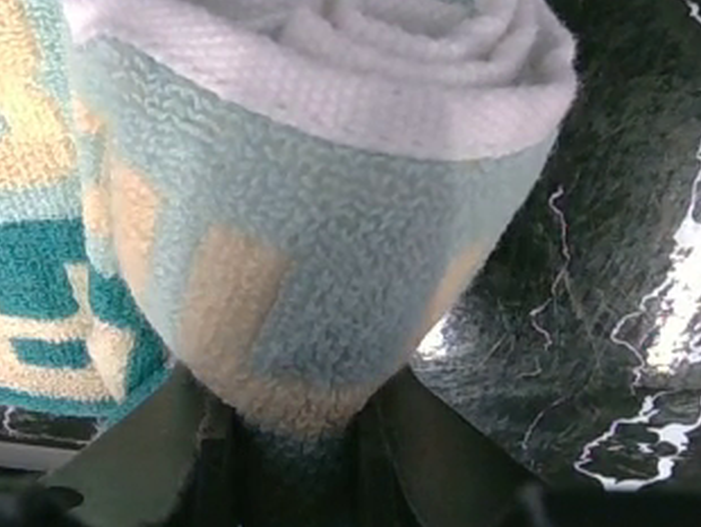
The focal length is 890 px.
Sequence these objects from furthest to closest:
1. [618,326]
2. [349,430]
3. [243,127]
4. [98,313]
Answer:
1. [618,326]
2. [98,313]
3. [349,430]
4. [243,127]

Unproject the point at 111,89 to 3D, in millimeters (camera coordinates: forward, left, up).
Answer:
(93, 26, 19)

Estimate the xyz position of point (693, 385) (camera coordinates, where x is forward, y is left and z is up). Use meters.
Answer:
(0.200, -0.075, -0.027)

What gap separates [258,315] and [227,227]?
11 mm

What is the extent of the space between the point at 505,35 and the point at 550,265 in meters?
0.088

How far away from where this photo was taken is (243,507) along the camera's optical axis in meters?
0.113

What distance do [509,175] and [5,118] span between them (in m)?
0.082

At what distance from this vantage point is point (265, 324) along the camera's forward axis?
0.096 m

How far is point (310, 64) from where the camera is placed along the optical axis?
0.272 feet

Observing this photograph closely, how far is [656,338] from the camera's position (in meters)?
0.188

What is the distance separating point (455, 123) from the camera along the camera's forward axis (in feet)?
0.278

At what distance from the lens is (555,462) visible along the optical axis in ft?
0.756

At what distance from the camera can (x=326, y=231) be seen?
0.289 feet

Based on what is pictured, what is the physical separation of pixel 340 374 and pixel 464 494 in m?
0.028

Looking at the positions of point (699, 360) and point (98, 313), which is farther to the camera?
point (699, 360)

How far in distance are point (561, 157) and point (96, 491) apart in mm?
104

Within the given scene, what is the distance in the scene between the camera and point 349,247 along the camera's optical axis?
0.293 ft

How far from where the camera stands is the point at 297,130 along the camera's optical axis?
0.271 ft

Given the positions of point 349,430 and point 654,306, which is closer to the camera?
point 349,430

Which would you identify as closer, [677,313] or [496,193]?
[496,193]

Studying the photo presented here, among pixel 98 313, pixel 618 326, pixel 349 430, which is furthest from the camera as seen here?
pixel 618 326

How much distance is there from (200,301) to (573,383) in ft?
0.417

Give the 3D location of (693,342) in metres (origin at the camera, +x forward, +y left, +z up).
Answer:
(0.189, -0.071, -0.016)
